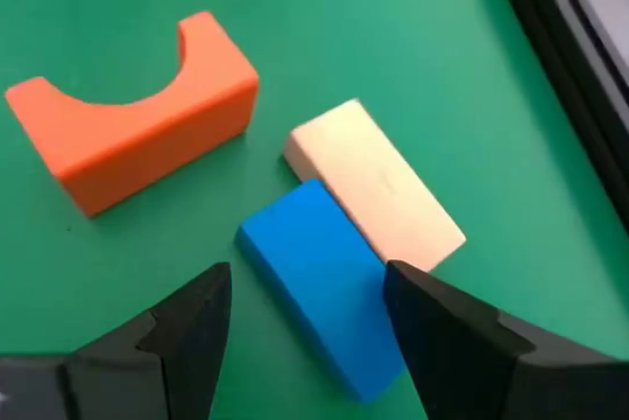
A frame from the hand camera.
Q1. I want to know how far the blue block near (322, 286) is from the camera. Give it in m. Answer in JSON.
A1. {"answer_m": 0.11}

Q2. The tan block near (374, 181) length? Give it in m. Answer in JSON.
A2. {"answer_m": 0.06}

